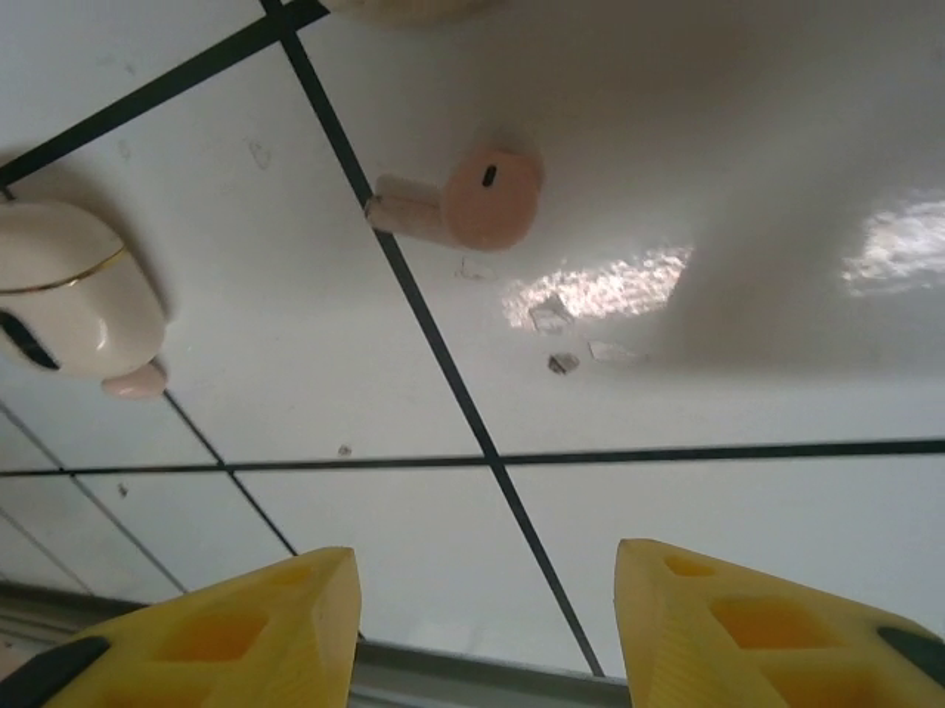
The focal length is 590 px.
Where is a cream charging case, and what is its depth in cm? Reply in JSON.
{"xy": [80, 309], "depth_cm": 12.9}
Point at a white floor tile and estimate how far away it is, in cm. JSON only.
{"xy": [851, 530], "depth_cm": 11.8}
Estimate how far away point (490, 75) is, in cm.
8.9
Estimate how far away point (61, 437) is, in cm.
22.0
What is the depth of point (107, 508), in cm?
24.8
